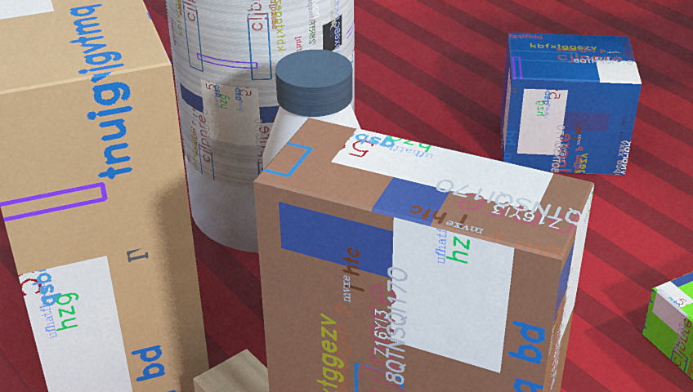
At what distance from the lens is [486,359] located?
0.979 ft

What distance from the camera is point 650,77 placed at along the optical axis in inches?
26.00

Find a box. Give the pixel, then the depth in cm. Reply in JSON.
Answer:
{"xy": [569, 103], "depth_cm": 54.9}

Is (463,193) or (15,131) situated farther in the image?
(15,131)

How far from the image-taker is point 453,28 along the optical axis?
71.8 centimetres

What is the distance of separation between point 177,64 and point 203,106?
0.93 inches

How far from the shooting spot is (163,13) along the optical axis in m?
0.740

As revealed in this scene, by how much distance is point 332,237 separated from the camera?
0.972 ft

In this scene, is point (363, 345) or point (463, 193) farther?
point (363, 345)

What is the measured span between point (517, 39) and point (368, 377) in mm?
305

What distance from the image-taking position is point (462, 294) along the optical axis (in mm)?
288

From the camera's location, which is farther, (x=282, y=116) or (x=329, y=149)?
(x=282, y=116)

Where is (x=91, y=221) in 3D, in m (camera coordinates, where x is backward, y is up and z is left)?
(-0.377, -0.009, 0.093)

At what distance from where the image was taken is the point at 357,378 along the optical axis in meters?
0.326

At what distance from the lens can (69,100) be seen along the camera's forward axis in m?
0.347

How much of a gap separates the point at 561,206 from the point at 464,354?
0.172 feet

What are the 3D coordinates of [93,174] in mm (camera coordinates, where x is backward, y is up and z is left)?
(-366, 8, 90)

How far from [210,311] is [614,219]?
0.216 m
